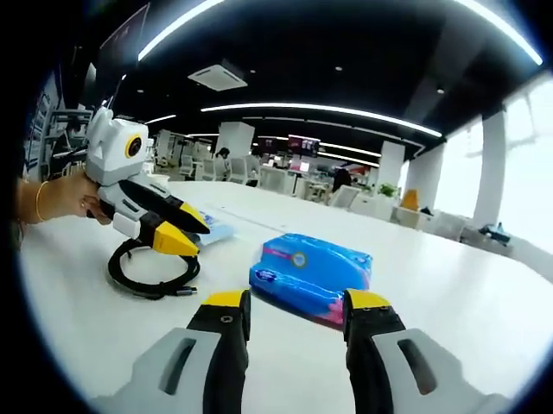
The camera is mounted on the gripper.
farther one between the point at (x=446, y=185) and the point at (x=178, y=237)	the point at (x=446, y=185)
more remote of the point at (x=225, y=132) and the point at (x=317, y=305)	the point at (x=225, y=132)
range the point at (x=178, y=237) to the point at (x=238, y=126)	4.89 metres
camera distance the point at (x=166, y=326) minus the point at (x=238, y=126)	-4.20 metres
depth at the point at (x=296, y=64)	2.20 metres
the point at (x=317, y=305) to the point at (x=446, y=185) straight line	3.39 metres
